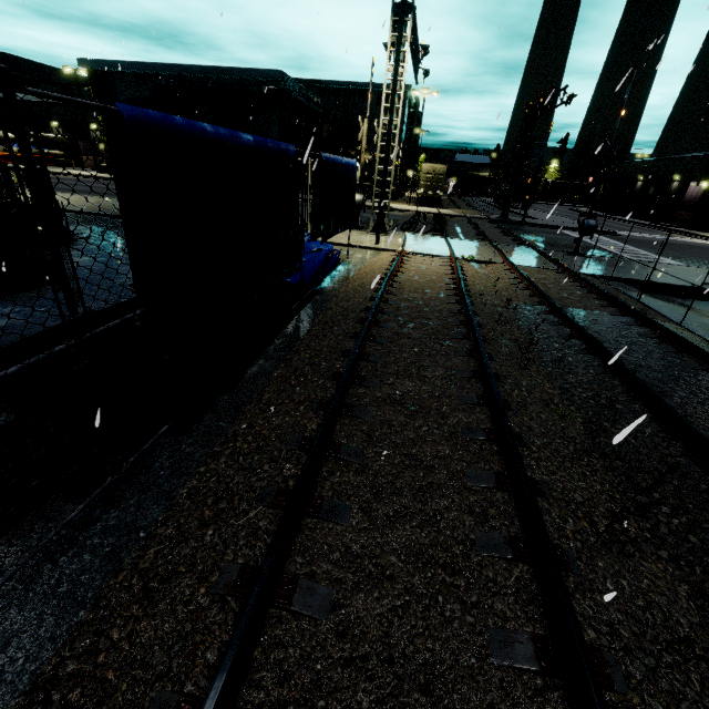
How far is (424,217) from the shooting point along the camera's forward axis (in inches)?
1158

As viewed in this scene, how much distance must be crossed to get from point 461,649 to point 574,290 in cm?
1151

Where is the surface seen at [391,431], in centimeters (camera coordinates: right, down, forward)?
(45, 93, 427)

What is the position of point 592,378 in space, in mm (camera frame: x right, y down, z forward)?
(4019, 403, 5996)

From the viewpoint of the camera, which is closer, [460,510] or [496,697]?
[496,697]

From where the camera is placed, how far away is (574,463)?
4.07 m

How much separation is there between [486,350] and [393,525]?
14.1 feet

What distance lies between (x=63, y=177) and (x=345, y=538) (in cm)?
4754

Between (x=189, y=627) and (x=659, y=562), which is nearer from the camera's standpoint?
(x=189, y=627)

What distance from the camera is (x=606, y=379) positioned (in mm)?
5930

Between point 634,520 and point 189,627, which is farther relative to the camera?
point 634,520

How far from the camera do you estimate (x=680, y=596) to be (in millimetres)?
2885

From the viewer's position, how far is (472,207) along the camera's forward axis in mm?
43000

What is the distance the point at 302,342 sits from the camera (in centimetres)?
643

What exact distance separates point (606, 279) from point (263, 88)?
3525 centimetres

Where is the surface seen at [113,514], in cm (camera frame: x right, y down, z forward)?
(-215, 143, 316)

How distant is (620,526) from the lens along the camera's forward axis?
341 centimetres

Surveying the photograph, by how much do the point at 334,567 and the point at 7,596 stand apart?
2.33 meters

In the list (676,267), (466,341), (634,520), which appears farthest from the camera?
(676,267)

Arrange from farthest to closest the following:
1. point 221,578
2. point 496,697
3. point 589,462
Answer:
point 589,462 → point 221,578 → point 496,697

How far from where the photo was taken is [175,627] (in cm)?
232

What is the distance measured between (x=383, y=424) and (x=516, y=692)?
259cm

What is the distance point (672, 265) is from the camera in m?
17.3
